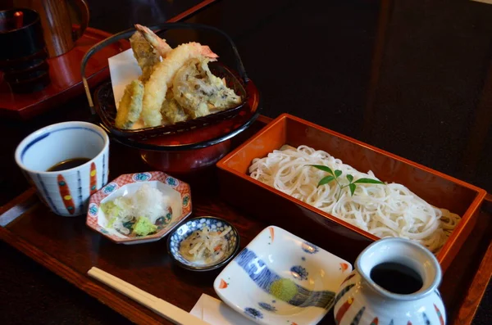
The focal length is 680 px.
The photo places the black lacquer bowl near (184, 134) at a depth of 25.2 in.
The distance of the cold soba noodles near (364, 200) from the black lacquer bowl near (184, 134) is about 6.9 in.
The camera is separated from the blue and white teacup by 25.0 in.
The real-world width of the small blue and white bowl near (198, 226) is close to 2.5 in.
